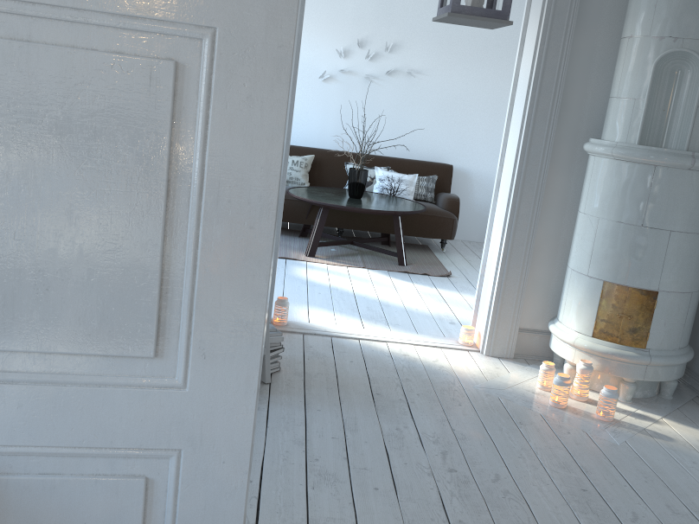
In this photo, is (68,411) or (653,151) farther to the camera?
(653,151)

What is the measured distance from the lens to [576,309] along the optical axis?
4217mm

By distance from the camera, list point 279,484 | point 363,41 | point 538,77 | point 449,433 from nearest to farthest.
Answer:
point 279,484
point 449,433
point 538,77
point 363,41

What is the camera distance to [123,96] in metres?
1.19

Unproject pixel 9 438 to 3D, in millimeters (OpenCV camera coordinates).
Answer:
(-574, 298, 1271)

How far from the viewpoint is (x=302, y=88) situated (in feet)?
26.7

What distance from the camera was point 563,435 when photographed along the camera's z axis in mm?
3591

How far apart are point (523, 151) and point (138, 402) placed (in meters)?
3.46

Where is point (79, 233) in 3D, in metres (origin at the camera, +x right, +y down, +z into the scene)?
(-0.43, -0.05, 1.22)

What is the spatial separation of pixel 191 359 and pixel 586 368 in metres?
3.13

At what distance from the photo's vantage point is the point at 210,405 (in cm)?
133

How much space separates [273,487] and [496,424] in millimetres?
1278

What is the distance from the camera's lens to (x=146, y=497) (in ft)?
4.45

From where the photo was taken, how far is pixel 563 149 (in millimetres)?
4435

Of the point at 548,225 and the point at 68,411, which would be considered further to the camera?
the point at 548,225

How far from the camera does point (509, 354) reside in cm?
463

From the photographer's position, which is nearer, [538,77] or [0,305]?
[0,305]

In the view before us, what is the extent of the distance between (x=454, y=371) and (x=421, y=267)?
2663 millimetres

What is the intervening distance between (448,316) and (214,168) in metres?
4.29

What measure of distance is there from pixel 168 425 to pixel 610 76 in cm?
376

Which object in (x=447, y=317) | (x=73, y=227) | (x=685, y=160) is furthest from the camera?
(x=447, y=317)

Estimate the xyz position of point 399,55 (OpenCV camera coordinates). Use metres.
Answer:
(0.52, -2.17, 8.13)

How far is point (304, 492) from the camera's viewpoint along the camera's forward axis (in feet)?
9.08
